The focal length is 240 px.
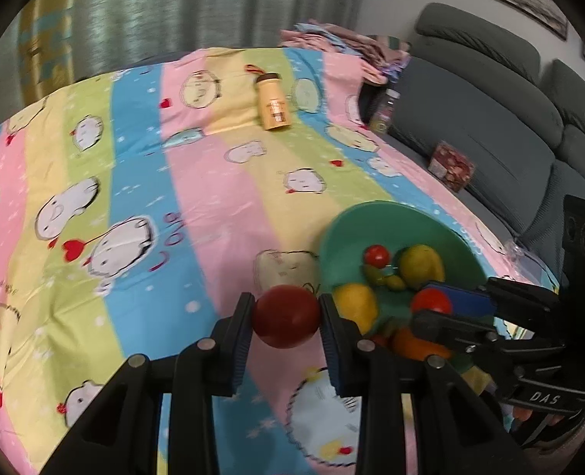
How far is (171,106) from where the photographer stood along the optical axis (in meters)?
0.406

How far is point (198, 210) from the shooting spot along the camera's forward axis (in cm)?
30.7

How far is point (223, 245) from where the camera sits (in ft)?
0.831

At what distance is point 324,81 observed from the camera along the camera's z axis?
22.82 inches

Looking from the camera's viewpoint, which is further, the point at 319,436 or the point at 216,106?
the point at 216,106

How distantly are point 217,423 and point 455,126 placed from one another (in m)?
0.847

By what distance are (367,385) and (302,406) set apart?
0.478 ft

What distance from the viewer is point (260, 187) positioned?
0.356 meters

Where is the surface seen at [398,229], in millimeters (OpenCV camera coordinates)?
(134, -10, 280)

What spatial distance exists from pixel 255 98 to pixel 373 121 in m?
0.396

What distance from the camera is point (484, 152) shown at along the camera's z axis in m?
0.490

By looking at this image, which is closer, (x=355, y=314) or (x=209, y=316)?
(x=355, y=314)

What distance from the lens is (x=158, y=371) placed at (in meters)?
0.063

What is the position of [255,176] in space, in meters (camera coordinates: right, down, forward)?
(-0.059, -0.099, 0.371)

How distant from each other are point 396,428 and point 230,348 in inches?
2.41

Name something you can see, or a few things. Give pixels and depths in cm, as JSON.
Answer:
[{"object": "dark apple", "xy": [287, 316], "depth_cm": 9.9}]

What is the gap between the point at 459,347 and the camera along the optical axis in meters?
0.091
